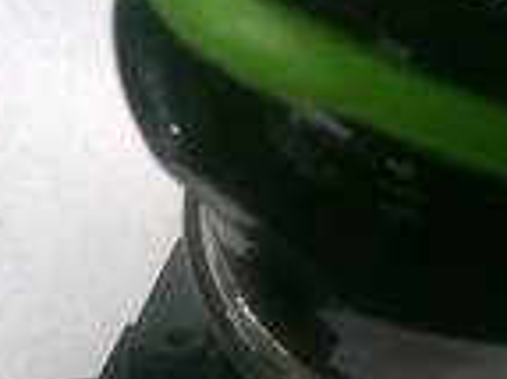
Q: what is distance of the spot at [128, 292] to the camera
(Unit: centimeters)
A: Its depth is about 14.5 cm.
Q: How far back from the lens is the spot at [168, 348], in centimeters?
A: 7.4 cm from the camera.
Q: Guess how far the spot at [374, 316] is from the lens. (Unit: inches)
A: Looks like 2.0 in.
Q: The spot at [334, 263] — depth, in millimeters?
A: The camera is 51 mm from the spot at [334, 263].
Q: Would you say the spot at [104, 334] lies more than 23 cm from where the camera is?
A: No.
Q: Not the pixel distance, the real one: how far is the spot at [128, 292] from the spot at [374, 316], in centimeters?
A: That's roughly 9.9 cm.
